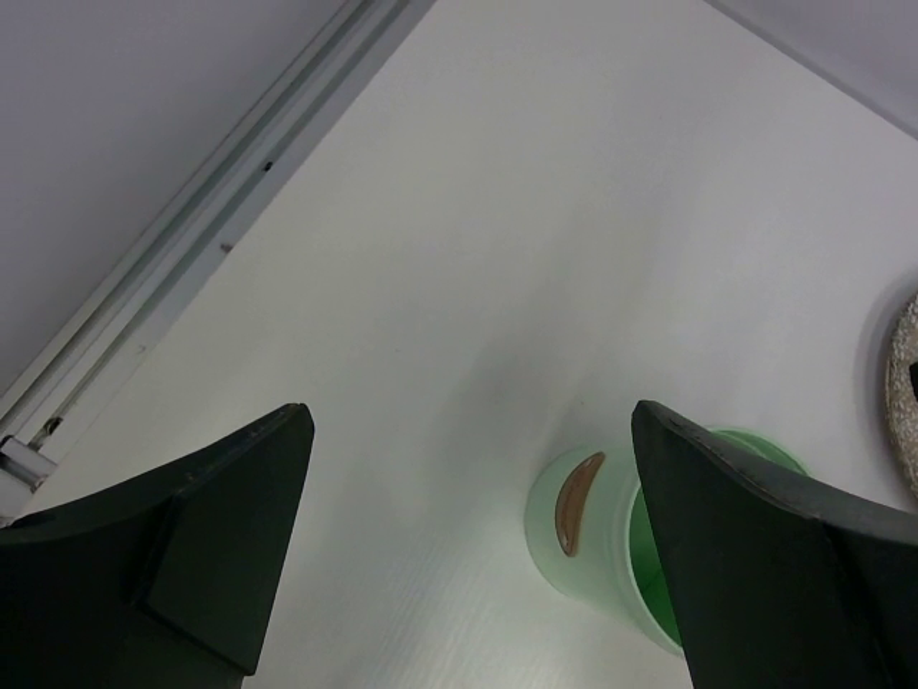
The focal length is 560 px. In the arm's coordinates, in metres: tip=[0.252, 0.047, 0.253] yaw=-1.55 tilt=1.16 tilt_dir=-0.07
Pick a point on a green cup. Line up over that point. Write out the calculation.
Green cup: at (591, 544)
Spot straight below the gripper: (403, 473)
Error right in the image ≈ 0.083 m
Error up in the image ≈ -0.040 m
Image right, in the arm's axes = (cos(yaw), sin(yaw)) = (cos(-1.55), sin(-1.55)) = (0.021, -1.000)
Image up, in the arm's axes = (-sin(yaw), cos(yaw)) = (1.000, 0.021)
Move = error right × image right + error up × image up = 0.083 × (0.021, -1.000) + (-0.040) × (1.000, 0.021) = (-0.038, -0.084) m
Target = tip + move = (0.252, 0.047) + (-0.038, -0.084) = (0.214, -0.037) m
Length of the move = √((-0.038)² + (-0.084)²) = 0.092 m
Lined up before the move (within 0.02 m)? 0.092 ≥ 0.02, so no
